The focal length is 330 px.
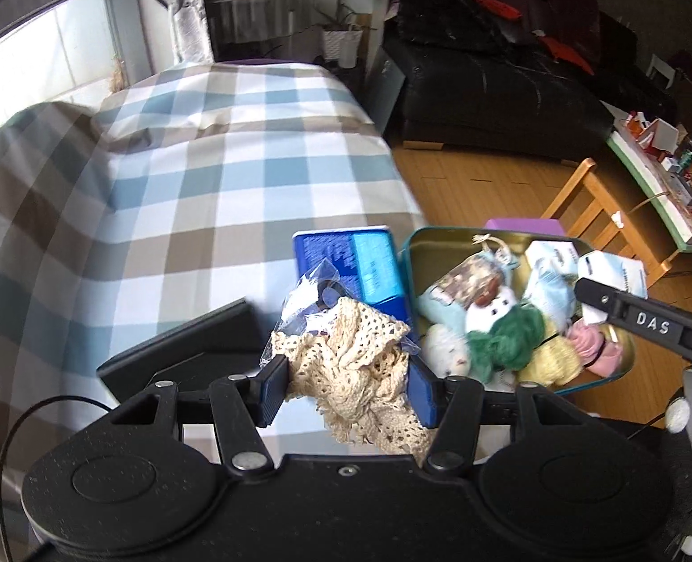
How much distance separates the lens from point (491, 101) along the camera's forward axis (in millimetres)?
896

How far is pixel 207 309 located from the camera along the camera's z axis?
0.33 metres

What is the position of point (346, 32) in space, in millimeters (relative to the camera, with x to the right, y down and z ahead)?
(-3, -790, 847)

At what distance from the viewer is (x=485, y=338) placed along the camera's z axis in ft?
0.88

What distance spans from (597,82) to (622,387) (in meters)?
1.79

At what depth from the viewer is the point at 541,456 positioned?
5.4 cm

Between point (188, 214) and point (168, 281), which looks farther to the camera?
point (188, 214)

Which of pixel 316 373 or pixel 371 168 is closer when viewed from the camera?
pixel 316 373

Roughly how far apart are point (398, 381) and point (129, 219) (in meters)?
0.43

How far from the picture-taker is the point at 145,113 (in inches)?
18.55

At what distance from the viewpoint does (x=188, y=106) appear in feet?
1.68

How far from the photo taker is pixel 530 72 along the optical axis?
0.95m

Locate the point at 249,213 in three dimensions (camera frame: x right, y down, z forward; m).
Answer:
(-0.118, -0.082, 0.394)

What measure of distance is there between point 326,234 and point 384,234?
2.19 inches

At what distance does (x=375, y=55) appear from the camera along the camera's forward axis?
3.344 feet

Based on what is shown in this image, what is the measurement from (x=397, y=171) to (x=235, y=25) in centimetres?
65.6

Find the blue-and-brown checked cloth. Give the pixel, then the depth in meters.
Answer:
[239, 172], 0.431 meters

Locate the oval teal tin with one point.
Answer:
[615, 373]

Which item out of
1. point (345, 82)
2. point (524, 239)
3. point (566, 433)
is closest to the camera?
point (566, 433)
